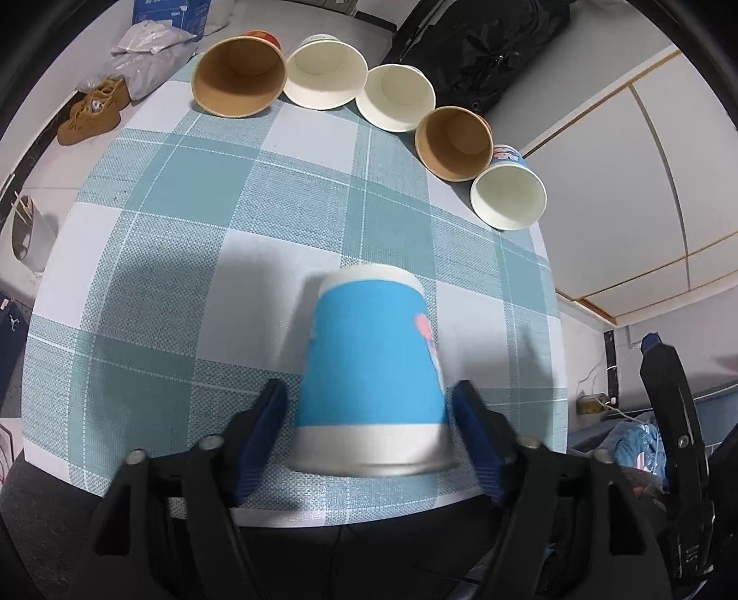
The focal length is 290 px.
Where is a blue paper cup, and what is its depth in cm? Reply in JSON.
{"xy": [371, 369], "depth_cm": 9.8}
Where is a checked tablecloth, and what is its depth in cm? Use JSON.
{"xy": [194, 222], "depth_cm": 13.5}
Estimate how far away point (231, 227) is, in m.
0.145
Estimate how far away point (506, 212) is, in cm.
24.6
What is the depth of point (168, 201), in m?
0.130
